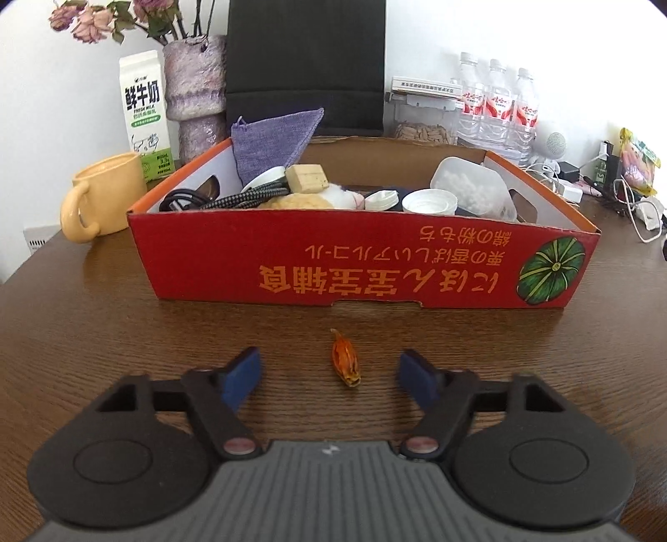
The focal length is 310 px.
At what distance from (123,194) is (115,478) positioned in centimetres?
34.6

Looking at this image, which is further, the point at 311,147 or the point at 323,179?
the point at 311,147

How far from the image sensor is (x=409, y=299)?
19.7 centimetres

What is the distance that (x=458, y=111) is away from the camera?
412 millimetres

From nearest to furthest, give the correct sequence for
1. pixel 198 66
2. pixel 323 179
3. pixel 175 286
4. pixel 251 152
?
pixel 175 286 → pixel 323 179 → pixel 251 152 → pixel 198 66

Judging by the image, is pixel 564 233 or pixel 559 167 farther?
pixel 559 167

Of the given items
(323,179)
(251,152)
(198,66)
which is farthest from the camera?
(198,66)

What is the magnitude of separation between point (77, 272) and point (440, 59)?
65.0 centimetres

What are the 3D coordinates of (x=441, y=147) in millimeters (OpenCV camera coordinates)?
(135, -162, 344)

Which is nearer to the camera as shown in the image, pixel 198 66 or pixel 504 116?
pixel 198 66

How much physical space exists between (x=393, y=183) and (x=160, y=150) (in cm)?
38.6

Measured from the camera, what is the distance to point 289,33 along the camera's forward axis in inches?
14.45

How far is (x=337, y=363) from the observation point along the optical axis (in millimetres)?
163

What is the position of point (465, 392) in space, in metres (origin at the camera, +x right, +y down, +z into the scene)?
(0.039, 0.033, 0.081)

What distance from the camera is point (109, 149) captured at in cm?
57.0

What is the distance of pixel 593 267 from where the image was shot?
255 millimetres

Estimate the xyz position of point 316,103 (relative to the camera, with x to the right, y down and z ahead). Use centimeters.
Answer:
(-2.4, -27.3, 43.2)

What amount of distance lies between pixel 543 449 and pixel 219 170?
1.123 ft

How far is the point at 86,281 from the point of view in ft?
0.743

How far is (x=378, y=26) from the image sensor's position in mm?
345

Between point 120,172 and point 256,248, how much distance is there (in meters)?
0.240

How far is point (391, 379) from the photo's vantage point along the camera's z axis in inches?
6.27

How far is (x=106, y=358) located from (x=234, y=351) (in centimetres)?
9.2
